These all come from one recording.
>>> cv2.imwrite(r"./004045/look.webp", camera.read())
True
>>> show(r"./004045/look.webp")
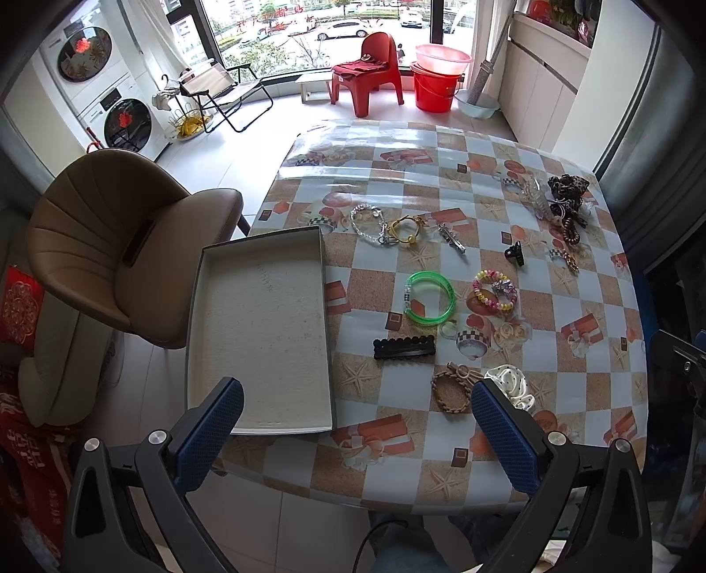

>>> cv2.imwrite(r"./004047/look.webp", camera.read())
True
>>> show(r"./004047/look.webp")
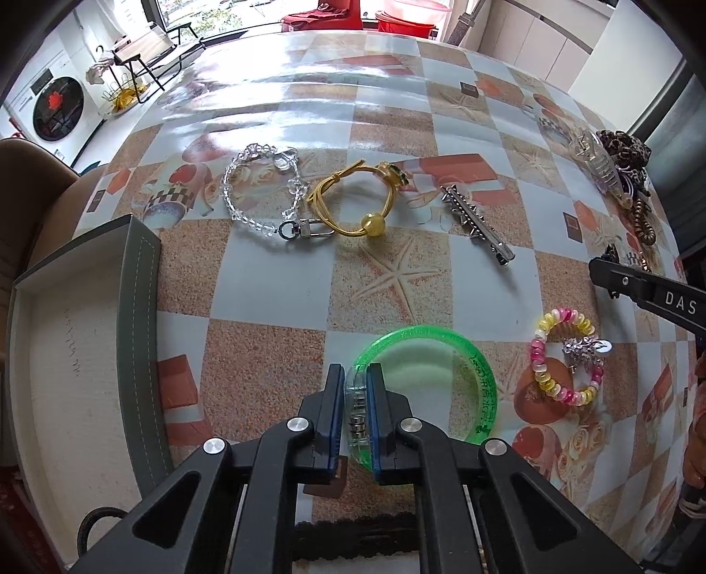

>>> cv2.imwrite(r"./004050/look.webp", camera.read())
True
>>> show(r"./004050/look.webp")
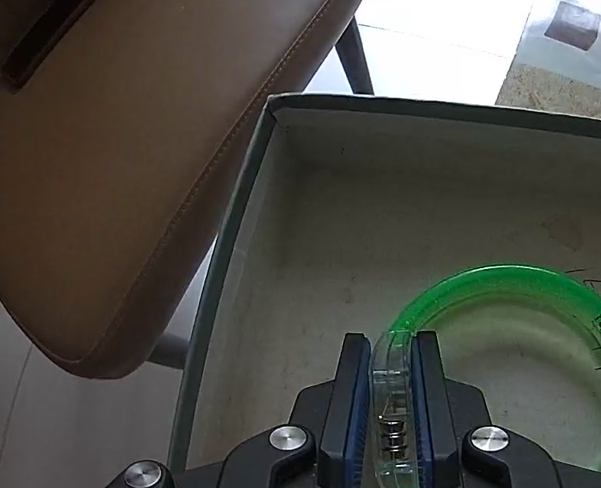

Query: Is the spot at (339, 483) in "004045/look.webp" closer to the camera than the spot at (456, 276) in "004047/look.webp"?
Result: No
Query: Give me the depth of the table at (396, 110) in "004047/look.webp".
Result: 18.9 centimeters
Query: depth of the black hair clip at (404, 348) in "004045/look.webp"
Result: 35.2 centimeters
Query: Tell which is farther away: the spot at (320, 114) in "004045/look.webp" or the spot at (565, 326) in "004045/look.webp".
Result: The spot at (320, 114) in "004045/look.webp"
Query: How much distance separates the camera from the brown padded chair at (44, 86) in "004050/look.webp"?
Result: 44.4 centimeters
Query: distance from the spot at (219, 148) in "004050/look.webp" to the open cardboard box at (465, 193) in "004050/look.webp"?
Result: 24.4 centimeters
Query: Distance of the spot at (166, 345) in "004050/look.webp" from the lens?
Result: 43.8 centimeters
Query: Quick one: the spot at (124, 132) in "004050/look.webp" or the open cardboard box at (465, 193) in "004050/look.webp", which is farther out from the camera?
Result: The spot at (124, 132) in "004050/look.webp"
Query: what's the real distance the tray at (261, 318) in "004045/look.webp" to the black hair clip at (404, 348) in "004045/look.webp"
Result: 20.9 centimeters
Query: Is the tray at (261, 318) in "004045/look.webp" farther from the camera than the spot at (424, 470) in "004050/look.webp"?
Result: Yes
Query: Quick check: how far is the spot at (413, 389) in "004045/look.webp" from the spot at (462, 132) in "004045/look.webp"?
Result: 57.1 centimeters
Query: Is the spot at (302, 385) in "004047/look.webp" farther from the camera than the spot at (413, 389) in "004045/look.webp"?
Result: No
